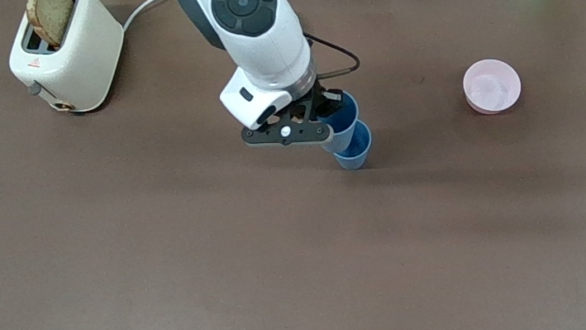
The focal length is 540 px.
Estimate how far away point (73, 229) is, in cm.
109.8
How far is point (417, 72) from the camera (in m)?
1.208
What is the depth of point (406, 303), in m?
1.032
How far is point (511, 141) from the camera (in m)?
1.143
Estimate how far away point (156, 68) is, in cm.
122.6
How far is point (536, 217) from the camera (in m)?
1.084
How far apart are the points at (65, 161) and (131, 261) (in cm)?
26.9
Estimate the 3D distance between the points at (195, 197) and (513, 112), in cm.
69.3
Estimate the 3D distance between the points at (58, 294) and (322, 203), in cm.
53.8
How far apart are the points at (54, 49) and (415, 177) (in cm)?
75.0
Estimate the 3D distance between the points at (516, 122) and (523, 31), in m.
0.229
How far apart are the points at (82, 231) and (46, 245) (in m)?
0.071
